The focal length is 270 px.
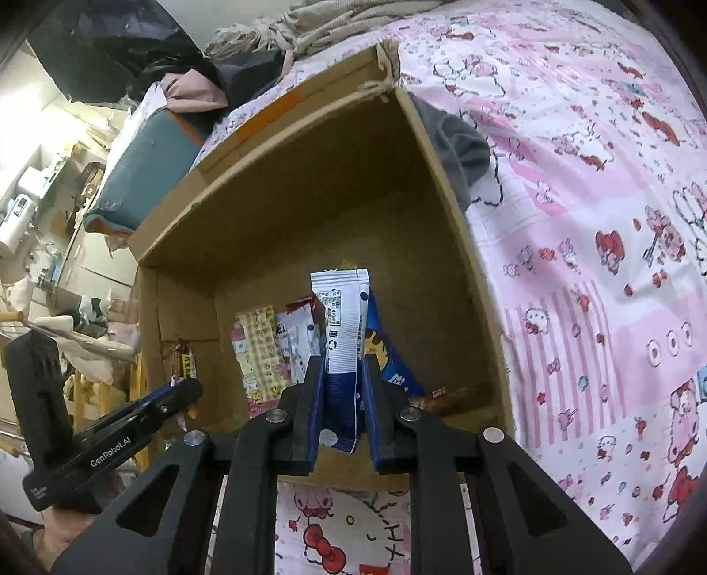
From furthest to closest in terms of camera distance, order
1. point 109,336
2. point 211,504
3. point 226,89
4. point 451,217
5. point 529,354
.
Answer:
point 109,336
point 226,89
point 529,354
point 451,217
point 211,504

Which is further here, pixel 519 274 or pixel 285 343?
pixel 285 343

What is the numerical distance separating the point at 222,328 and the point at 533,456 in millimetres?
319

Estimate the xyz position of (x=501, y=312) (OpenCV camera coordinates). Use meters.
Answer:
(0.113, 0.013, 0.170)

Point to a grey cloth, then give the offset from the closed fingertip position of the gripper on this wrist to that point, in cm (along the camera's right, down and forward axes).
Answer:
[459, 146], offset (9.8, -16.1, 6.1)

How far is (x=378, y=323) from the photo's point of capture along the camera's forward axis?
170mm

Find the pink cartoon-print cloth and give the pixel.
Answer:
(596, 265)

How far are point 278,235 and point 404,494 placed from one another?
9.62 inches

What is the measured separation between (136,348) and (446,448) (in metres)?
1.794

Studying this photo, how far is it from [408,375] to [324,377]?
0.084 m

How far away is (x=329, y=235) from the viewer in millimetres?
231

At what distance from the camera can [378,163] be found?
0.166 meters

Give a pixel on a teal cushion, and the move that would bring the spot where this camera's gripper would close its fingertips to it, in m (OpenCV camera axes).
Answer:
(146, 163), offset (-0.483, -0.359, 0.354)

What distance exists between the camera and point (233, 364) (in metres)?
0.277

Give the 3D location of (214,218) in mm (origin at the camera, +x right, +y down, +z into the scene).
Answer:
(-99, -59, 189)

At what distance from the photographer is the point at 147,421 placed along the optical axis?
0.408 ft

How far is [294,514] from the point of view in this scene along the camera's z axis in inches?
7.70

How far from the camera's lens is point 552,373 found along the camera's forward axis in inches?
5.22

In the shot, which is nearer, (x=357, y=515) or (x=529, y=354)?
(x=529, y=354)

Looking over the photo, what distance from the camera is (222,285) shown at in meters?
0.296
